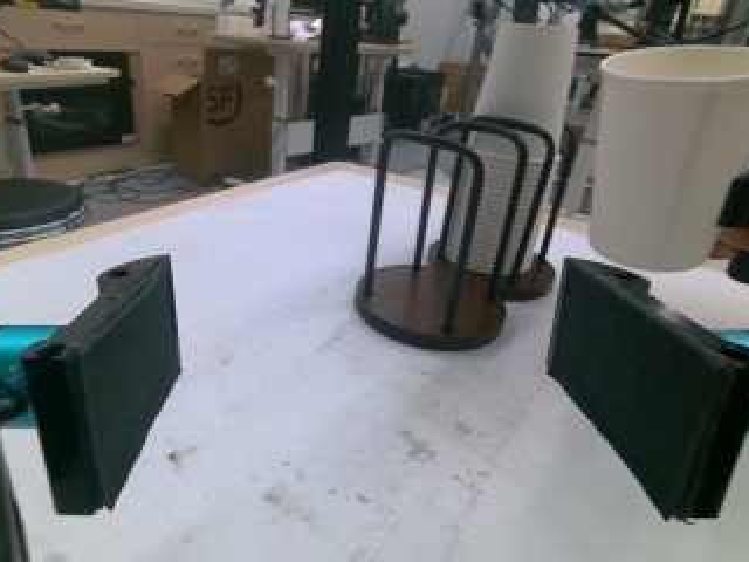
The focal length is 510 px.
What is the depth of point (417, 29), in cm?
377.4
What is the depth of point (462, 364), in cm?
31.7
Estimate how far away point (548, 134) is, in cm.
34.6
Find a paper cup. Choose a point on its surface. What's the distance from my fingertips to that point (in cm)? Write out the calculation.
Where the fingertips would meet: at (362, 314), depth: about 11.4 cm
Paper cup: at (691, 99), depth: about 19.9 cm
Forward = object depth - fingertip depth = 19.9 - 11.4 = 8.5 cm
Right of the fingertips: about 13.8 cm
Down from the fingertips: about -7.9 cm
Distance = sqrt(forward^2 + right^2 + down^2) = sqrt(8.5^2 + 13.8^2 + (-7.9)^2) = 18.0 cm
